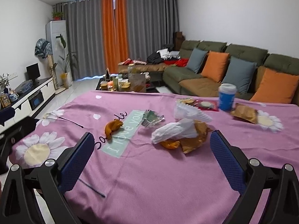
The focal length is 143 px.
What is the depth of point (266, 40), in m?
1.25
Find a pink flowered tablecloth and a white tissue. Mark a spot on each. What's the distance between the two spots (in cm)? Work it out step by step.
Pink flowered tablecloth: at (173, 177), depth: about 20.3 cm
White tissue: at (173, 130), depth: about 27.3 cm
Offset across the image: about 6.4 cm
Depth offset = 27.3 - 20.3 = 7.0 cm
Straight-line distance = sqrt(offset across the image^2 + depth offset^2) = sqrt(6.4^2 + 7.0^2) = 9.5 cm
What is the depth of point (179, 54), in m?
3.07
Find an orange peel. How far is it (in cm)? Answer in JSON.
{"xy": [113, 127], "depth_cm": 32.6}
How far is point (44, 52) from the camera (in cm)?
238.3
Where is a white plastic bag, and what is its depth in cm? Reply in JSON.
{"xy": [190, 113], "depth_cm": 27.2}
